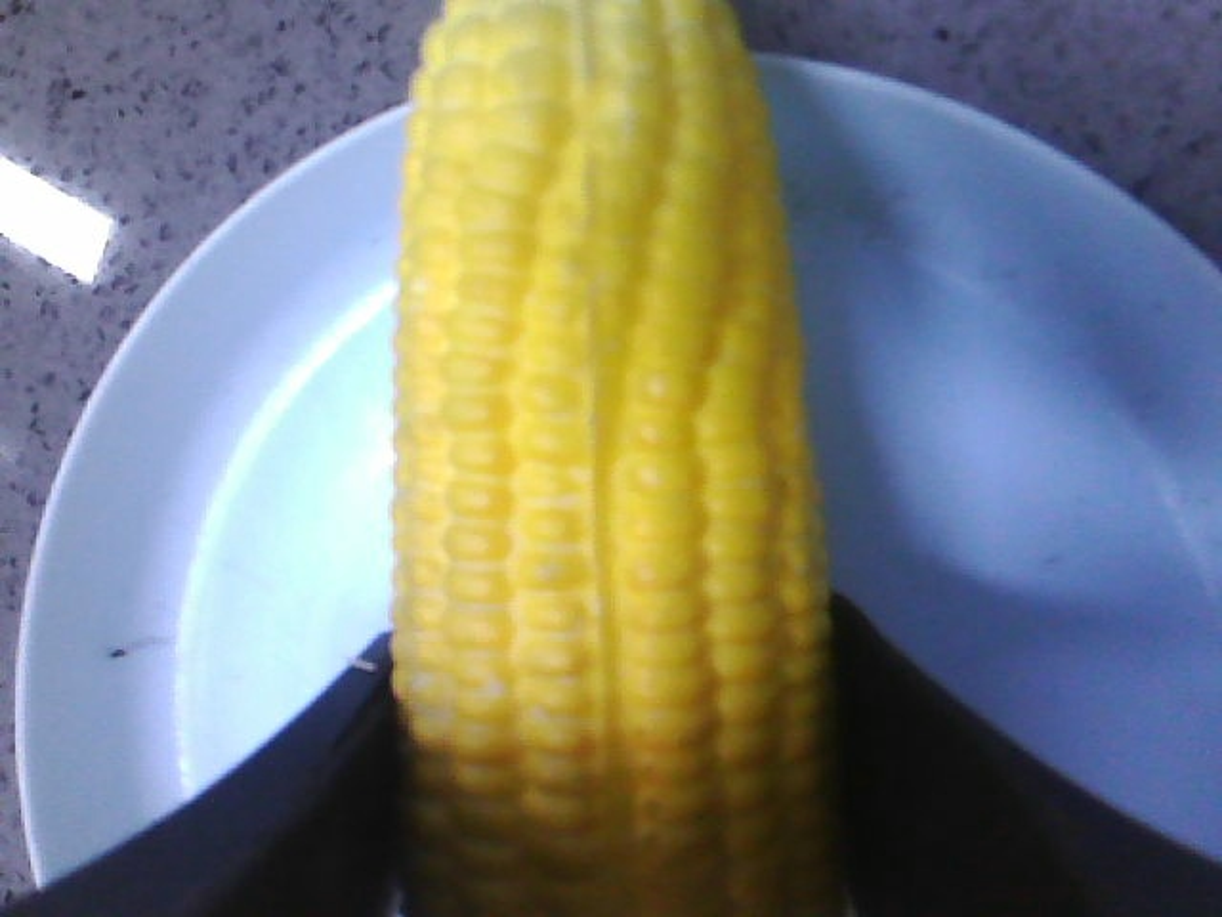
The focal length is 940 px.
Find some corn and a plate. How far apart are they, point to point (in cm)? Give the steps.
Corn: pixel (613, 673), depth ≈ 8.4 cm
Plate: pixel (1016, 333), depth ≈ 12.1 cm
Gap across the image ≈ 6.2 cm
Depth gap = 12.1 − 8.4 = 3.7 cm
Distance = √(gap across the image² + depth gap²) = √(6.2² + 3.7²) = 7.2 cm
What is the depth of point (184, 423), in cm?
14.6
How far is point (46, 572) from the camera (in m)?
0.142
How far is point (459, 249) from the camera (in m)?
0.088
